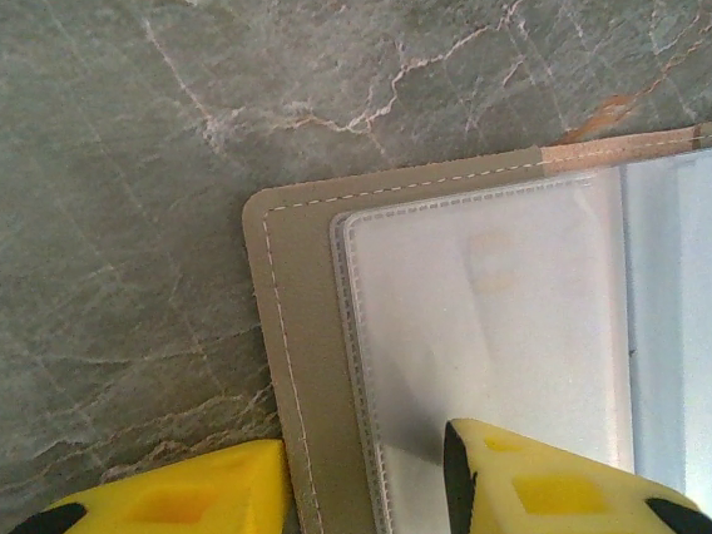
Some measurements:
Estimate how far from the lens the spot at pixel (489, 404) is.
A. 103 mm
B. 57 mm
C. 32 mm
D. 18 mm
A
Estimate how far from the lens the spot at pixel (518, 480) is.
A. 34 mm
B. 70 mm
B
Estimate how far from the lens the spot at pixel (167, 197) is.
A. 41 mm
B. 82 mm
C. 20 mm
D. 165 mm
B
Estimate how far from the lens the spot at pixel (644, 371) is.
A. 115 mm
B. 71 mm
A
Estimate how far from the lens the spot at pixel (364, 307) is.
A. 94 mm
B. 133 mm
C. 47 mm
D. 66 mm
A
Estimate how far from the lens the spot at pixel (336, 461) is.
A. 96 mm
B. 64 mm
A
